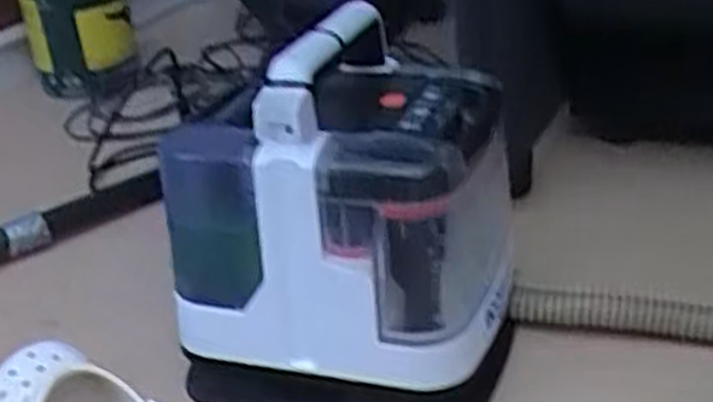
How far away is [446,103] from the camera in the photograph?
63.6 cm

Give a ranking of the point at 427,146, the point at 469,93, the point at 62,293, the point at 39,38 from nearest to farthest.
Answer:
the point at 427,146, the point at 469,93, the point at 62,293, the point at 39,38

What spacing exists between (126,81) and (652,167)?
0.63m

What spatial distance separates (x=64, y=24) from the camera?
3.999ft

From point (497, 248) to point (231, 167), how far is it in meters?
0.23

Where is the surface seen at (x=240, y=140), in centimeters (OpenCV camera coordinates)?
(-7.7, -4.0, 63.1)

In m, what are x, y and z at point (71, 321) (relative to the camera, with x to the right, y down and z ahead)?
(-0.258, 0.109, 0.853)

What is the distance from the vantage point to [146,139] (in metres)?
1.08

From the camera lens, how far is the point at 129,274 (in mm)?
874

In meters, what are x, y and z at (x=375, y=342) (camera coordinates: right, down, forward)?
(0.013, 0.098, 0.656)

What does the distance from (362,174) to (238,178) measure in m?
0.09

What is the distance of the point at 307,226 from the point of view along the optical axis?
24.62 inches

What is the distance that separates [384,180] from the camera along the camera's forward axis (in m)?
0.59

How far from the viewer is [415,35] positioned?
1.14m

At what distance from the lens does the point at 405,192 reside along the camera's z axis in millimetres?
592

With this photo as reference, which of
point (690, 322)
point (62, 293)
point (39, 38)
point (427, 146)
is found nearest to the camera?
point (427, 146)

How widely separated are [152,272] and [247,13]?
1.701 ft

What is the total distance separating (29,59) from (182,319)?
680 mm

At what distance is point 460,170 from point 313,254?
0.382 ft

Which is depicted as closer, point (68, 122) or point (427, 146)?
point (427, 146)

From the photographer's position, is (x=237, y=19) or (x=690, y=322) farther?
(x=237, y=19)

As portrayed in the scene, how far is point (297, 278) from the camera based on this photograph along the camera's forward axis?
0.65 metres

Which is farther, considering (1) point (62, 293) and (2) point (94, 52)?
(2) point (94, 52)
